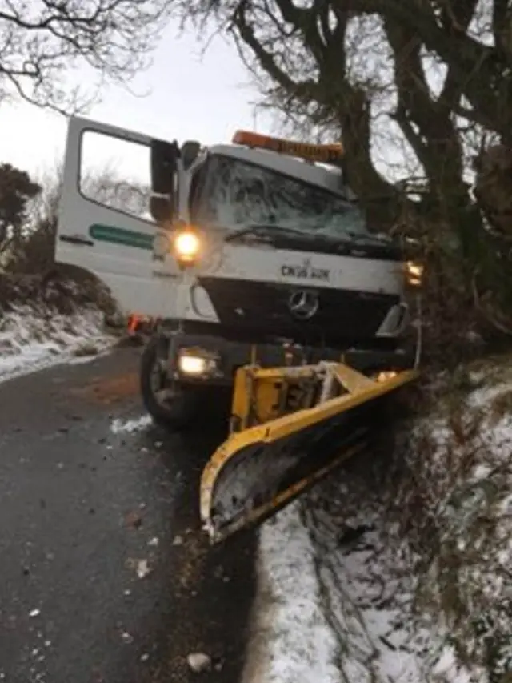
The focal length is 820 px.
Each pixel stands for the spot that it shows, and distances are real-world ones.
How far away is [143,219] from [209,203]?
561 mm

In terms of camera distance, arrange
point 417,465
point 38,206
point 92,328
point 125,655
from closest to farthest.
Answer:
point 125,655 < point 417,465 < point 92,328 < point 38,206

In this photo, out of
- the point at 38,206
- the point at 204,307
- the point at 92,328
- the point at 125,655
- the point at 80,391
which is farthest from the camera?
the point at 38,206

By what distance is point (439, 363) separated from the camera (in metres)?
6.84

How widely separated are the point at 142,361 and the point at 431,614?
4.53 meters

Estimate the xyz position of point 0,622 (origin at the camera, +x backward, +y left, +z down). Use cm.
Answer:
(-402, 125, 137)

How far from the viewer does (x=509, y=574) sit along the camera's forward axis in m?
3.51

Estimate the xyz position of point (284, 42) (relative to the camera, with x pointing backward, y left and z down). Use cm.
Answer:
(-1254, -43, -455)

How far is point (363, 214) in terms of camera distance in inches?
284

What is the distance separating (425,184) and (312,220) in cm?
102

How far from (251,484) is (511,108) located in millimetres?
3549

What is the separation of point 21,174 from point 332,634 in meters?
19.5

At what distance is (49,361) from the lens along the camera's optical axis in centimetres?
1384

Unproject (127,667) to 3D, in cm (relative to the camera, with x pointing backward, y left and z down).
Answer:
(-369, 58, 146)

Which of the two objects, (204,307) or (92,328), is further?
(92,328)

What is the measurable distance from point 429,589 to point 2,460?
13.2ft

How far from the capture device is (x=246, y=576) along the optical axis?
15.1 feet

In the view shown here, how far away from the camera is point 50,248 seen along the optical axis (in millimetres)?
20812

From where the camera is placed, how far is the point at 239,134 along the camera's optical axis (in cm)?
754

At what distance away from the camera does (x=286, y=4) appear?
10.6 meters

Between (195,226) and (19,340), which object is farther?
(19,340)

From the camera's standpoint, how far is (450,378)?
6141 millimetres

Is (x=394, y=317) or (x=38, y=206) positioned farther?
(x=38, y=206)
